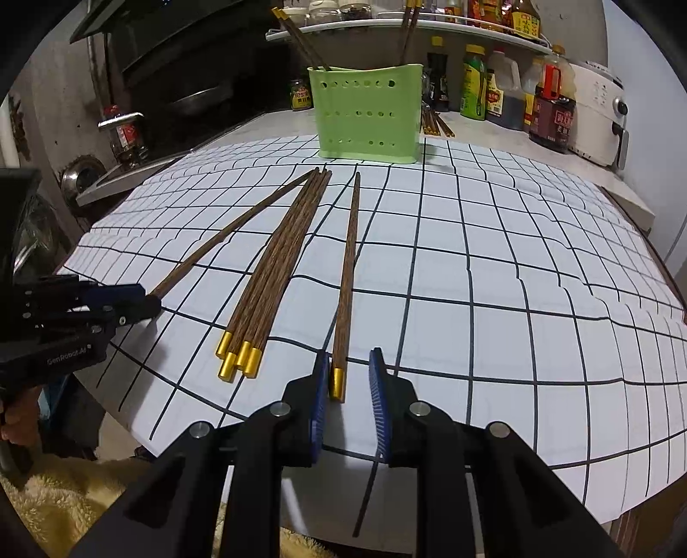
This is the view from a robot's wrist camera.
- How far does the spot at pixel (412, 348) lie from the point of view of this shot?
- I'd say 136 millimetres.
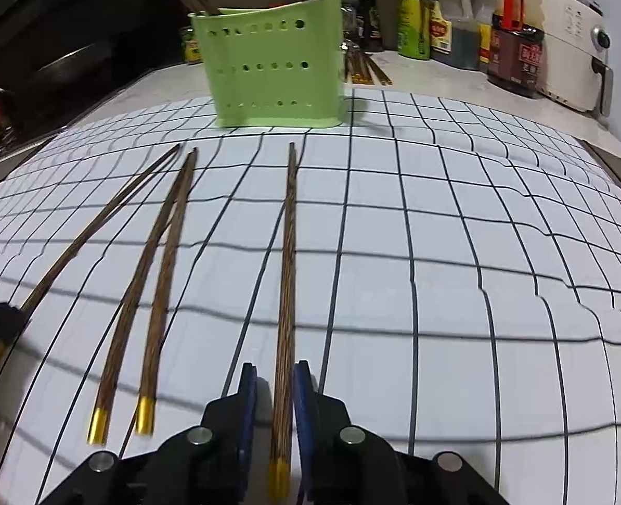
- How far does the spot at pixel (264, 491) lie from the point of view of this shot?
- I'd say 93 millimetres.
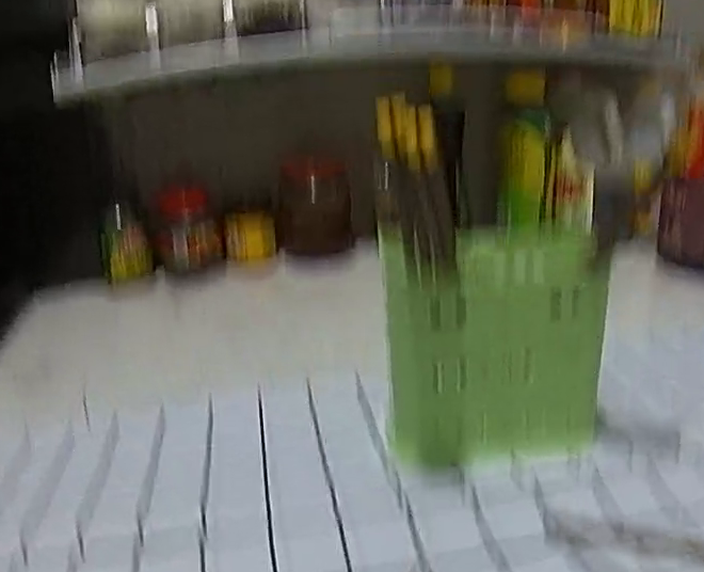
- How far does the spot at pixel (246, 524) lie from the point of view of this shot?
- I'd say 359 millimetres.
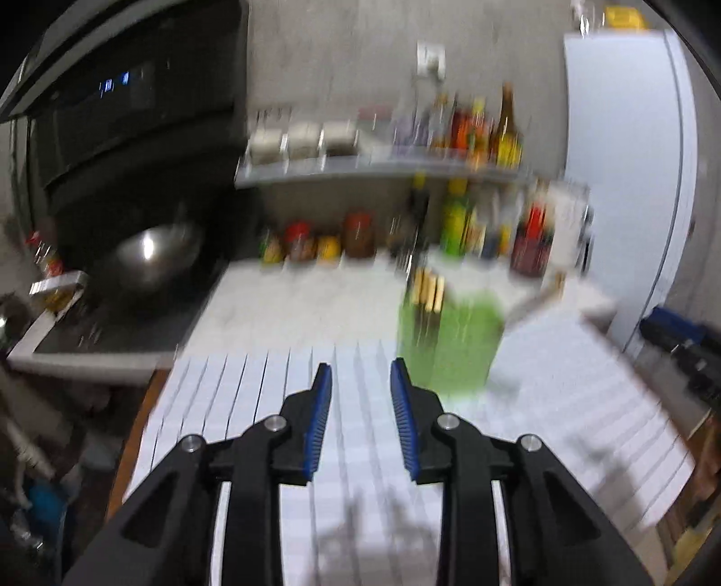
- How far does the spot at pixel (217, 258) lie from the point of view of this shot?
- I'd say 780 millimetres.
